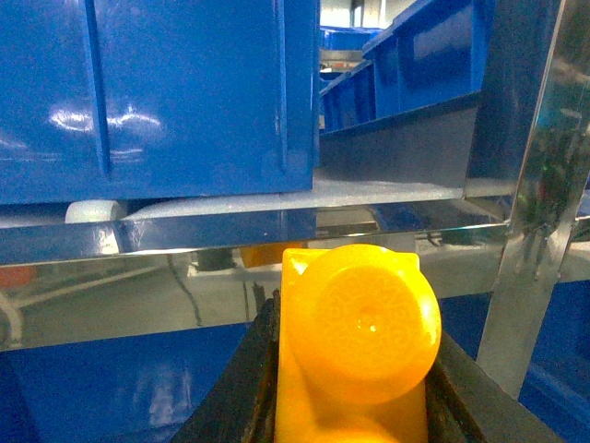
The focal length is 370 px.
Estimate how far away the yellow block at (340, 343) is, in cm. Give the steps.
Physical size ≈ 2.9 cm
Endpoints: (280, 341), (437, 348)
Size in the image = √((437 − 280)² + (348 − 341)²) = 157 px
Distance from the camera = focal length × physical size / size in the image = 370 × 2.9 / 157 = 6.8 cm
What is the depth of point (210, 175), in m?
0.236
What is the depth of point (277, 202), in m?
0.235
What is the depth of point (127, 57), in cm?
20.9
